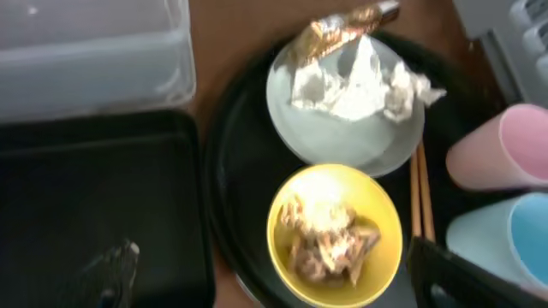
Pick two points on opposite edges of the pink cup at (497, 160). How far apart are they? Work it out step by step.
Physical size ≈ 7.2 cm
Endpoints: (496, 116), (498, 188)
Size in pixels = √((498 − 496)² + (188 − 116)²) = 72 px
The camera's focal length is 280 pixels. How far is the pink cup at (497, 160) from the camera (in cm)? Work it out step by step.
Depth = focal length × physical size / size in pixels = 280 × 7.2 / 72 = 28.0 cm
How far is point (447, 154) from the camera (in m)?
0.33
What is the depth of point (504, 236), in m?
0.22
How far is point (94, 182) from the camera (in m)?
0.27
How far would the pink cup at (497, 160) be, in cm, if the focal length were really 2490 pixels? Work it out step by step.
Depth = focal length × physical size / size in pixels = 2490 × 7.2 / 72 = 249.0 cm
